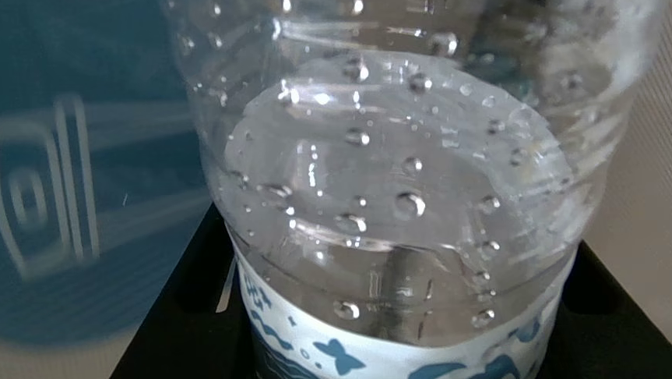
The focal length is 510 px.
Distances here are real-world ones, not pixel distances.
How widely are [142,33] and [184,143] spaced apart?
0.077 ft

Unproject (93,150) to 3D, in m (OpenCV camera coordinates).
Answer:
(-0.044, -0.007, 0.091)

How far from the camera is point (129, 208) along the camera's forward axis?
0.101 meters

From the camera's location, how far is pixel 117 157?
9.4cm

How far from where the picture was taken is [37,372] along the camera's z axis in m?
0.111

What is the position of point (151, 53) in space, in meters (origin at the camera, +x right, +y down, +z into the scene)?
(-0.032, -0.023, 0.087)

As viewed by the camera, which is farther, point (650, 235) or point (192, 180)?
point (650, 235)

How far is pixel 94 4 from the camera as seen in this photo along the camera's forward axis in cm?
7.8

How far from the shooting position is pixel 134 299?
4.54 inches

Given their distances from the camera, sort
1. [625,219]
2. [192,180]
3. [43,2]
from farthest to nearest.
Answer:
[625,219] → [192,180] → [43,2]

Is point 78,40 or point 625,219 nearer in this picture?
point 78,40

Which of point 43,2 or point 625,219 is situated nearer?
point 43,2

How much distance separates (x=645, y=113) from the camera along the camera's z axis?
0.527 ft

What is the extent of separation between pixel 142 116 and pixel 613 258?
208 millimetres

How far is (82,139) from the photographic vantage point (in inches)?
3.48

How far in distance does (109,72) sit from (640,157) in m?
0.172

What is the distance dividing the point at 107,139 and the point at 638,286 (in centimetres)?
27.2

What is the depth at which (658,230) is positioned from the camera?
228mm

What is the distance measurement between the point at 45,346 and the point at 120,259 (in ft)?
0.083

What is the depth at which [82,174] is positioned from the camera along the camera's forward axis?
9.2 centimetres

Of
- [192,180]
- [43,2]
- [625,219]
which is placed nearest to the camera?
[43,2]

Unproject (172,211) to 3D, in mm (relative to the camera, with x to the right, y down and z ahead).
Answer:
(-35, 5, 108)
